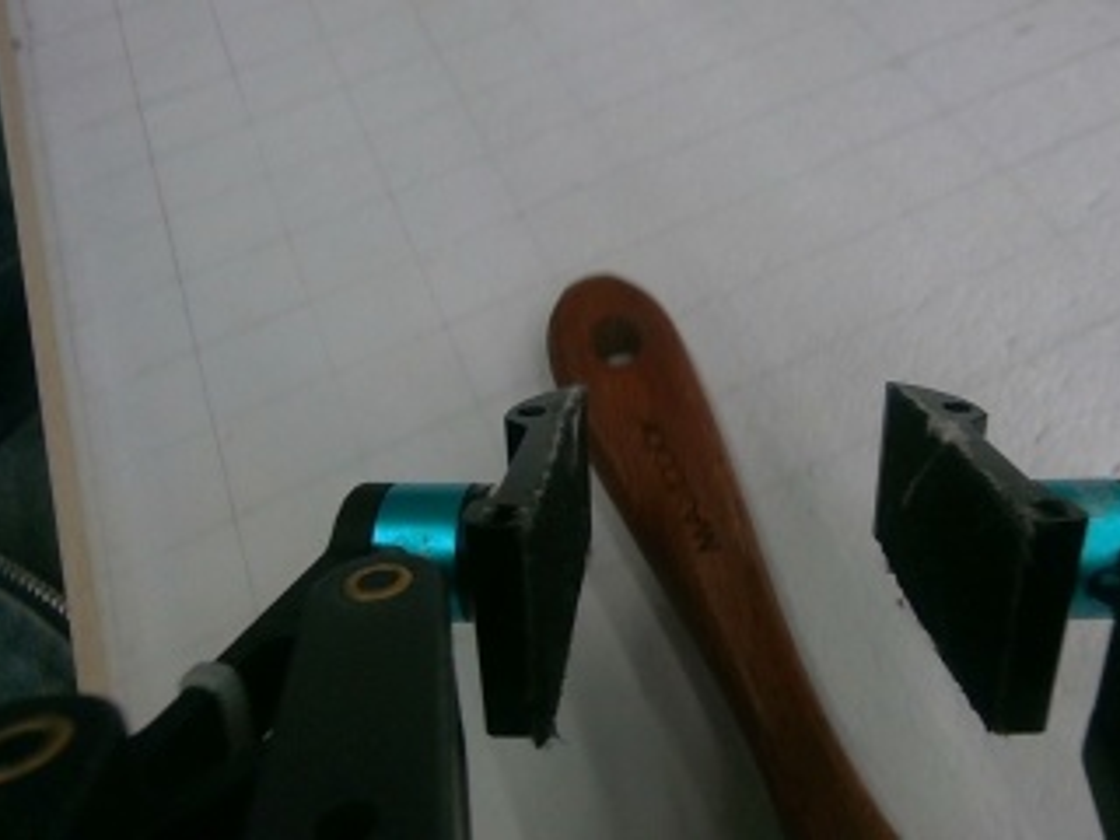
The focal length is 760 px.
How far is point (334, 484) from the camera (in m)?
0.139
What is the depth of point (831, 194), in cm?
16.1
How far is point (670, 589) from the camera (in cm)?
11.9
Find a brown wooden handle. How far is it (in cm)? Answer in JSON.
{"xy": [617, 351], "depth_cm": 13.9}
